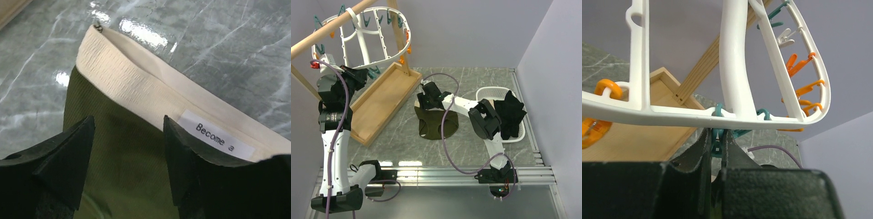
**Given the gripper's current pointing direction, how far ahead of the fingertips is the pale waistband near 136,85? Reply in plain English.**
Roughly 3 cm.

